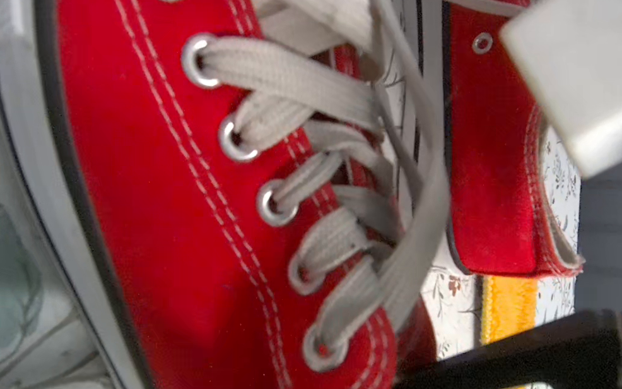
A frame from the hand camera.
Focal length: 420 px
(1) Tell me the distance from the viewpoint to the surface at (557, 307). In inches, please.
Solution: About 19 in.
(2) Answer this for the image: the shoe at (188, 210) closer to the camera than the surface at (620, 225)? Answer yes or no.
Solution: Yes.
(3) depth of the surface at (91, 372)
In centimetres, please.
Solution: Looks like 11 cm.
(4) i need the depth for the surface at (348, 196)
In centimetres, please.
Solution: It's about 10 cm away.
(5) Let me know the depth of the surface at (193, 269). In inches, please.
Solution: The camera is 4 in from the surface at (193, 269).
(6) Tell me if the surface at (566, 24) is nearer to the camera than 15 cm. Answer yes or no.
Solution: Yes.
